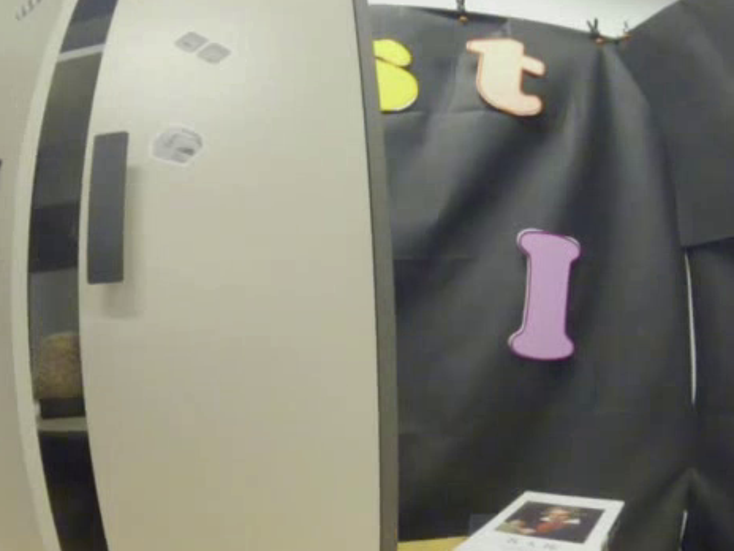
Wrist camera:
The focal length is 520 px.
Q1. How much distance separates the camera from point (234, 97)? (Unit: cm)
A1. Close to 42.7 centimeters.

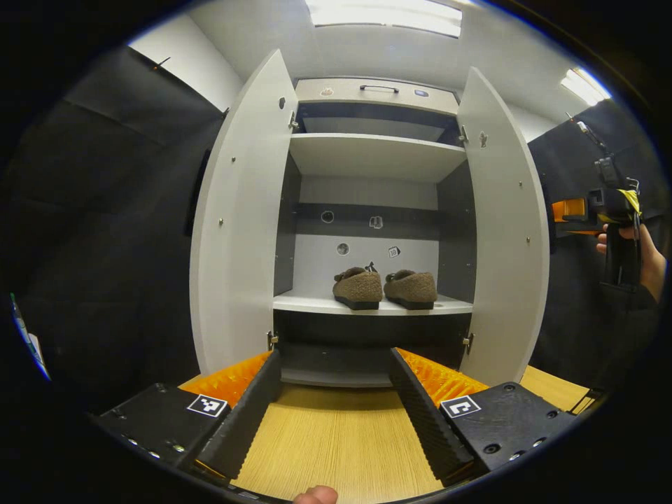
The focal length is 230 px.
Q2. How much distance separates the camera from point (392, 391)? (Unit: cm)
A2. Close to 50.5 centimeters.

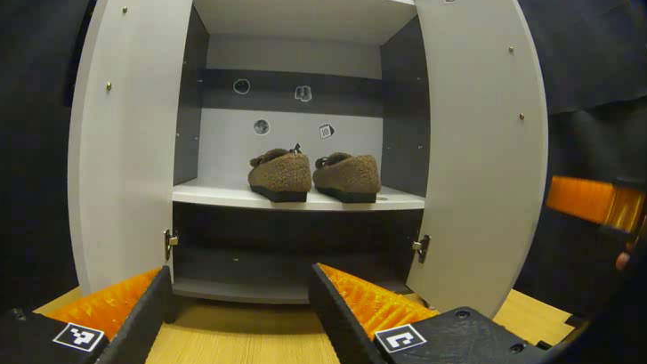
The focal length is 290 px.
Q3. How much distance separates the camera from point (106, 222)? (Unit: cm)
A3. Close to 21.9 centimeters.

